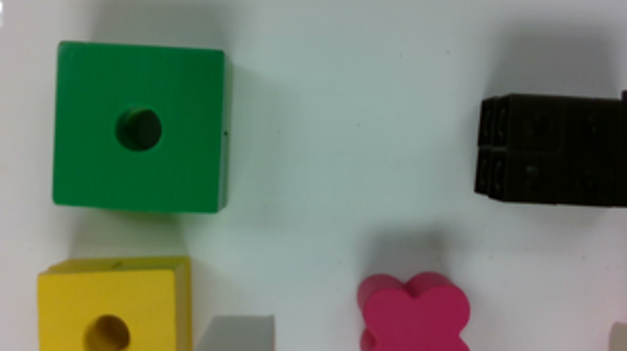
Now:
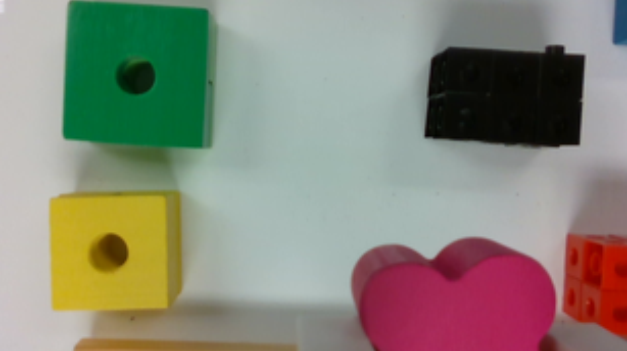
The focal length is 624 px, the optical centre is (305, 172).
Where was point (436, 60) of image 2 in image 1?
[490, 104]
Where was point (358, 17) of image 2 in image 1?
[396, 54]
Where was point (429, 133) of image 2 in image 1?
[482, 190]
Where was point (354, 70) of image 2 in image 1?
[391, 115]
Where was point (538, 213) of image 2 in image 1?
[608, 280]
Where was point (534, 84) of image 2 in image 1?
[612, 137]
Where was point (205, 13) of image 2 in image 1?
[220, 55]
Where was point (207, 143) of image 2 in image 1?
[222, 205]
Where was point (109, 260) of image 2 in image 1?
[108, 342]
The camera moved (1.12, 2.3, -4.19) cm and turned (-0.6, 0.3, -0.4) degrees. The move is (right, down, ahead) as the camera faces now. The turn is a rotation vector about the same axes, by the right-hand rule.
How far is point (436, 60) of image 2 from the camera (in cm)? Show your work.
Match in image 1: (490, 104)
Lens distortion: small
Without the rotation = (490, 104) rotated by (0.6, -0.3, 0.4) degrees = (487, 99)
Disparity in x = 487 - 436 = 51 px
Pixels from centre = 487 - 305 = 182 px
Depth = (focal length · move right - pixels from centre · move ahead) / disparity = (624 · 1.12 - 182 · (-4.19)) / 51 = (698.88 - (-762.58)) / 51 = 1461.46 / 51 = 28.7 cm
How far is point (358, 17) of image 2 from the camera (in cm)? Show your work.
Match in image 1: (396, 54)
Lens distortion: small
Without the rotation = (396, 54) rotated by (0.6, -0.3, 0.4) degrees = (394, 48)
Disparity in x = 394 - 358 = 36 px
Pixels from centre = 394 - 305 = 89 px
Depth = (focal length · move right - pixels from centre · move ahead) / disparity = (624 · 1.12 - 89 · (-4.19)) / 36 = (698.88 - (-372.91)) / 36 = 1071.79 / 36 = 29.8 cm
